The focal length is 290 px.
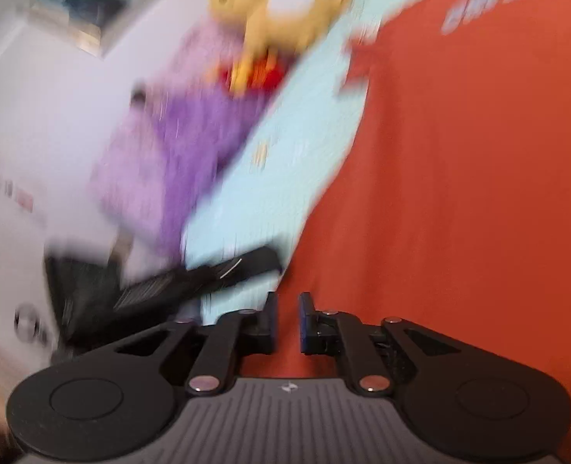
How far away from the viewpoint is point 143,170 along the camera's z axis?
3.505ft

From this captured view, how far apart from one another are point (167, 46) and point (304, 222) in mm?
1382

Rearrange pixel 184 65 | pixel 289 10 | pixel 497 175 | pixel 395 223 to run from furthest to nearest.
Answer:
pixel 184 65 > pixel 289 10 > pixel 395 223 > pixel 497 175

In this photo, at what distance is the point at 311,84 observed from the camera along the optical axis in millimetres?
545

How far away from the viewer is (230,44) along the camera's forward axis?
108.7 centimetres

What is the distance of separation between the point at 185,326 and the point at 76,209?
1402 mm

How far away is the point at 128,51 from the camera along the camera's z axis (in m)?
1.067

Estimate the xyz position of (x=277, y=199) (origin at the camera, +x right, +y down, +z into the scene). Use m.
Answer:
(-0.010, -0.042, 0.377)

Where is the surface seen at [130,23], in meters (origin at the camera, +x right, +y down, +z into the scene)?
(-0.803, -1.067, 1.036)

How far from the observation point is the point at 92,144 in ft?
3.557

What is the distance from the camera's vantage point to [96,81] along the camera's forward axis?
1038 mm

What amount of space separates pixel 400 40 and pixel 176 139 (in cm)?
91.1

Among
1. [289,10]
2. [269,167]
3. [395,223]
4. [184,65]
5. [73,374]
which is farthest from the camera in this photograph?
[184,65]

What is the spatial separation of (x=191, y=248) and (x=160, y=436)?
691mm

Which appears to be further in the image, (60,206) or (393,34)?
(60,206)

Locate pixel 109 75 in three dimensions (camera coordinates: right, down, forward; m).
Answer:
(-0.853, -0.751, 1.059)

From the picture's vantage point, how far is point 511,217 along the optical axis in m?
0.097

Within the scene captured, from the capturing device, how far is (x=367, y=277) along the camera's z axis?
0.531 feet

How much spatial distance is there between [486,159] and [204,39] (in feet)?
4.380

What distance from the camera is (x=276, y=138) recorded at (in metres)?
0.561

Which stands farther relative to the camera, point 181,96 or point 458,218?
point 181,96

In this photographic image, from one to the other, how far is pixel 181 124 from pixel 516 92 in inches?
43.06

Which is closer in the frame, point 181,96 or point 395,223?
point 395,223
